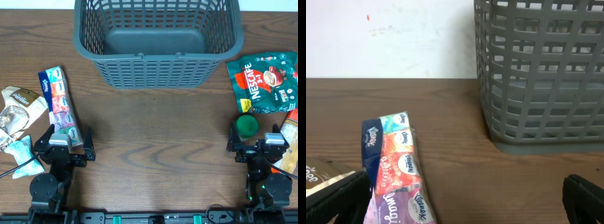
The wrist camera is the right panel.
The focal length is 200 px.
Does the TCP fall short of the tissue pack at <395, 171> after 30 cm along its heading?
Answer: No.
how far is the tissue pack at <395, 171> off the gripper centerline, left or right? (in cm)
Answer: 8.3 cm to the left.
